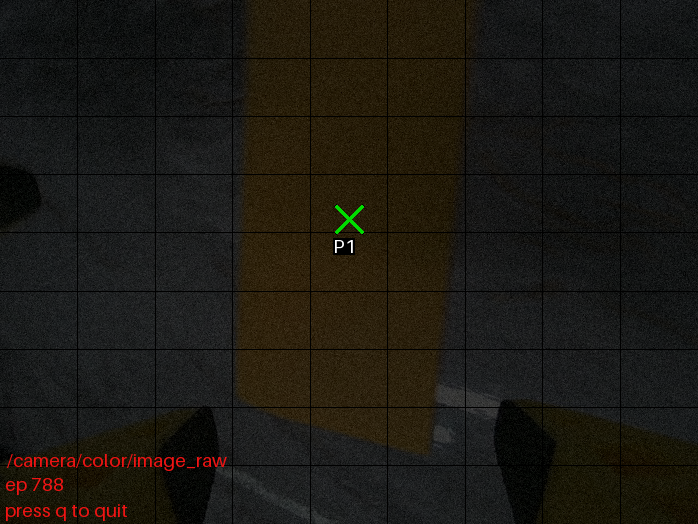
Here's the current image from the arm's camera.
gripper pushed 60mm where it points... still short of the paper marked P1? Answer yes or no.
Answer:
Yes.
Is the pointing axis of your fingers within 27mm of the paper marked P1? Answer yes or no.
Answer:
Yes.
